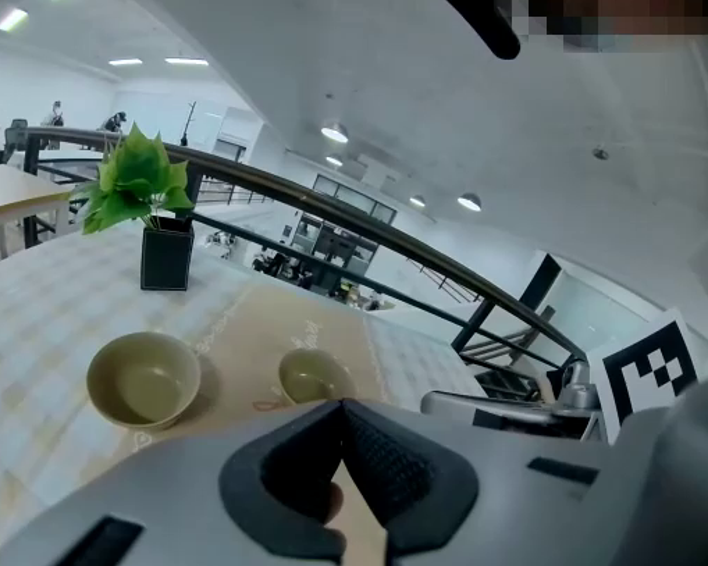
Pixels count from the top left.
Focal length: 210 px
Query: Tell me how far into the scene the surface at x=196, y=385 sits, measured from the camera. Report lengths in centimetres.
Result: ~17.0 centimetres
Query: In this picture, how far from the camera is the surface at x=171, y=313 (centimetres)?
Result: ~28.0 centimetres
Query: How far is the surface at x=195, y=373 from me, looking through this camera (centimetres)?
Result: ~18.0 centimetres
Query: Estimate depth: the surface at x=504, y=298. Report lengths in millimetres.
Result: ~948 millimetres
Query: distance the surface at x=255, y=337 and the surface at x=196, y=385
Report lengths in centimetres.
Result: ~17.0 centimetres
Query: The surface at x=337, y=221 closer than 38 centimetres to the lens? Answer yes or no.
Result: No
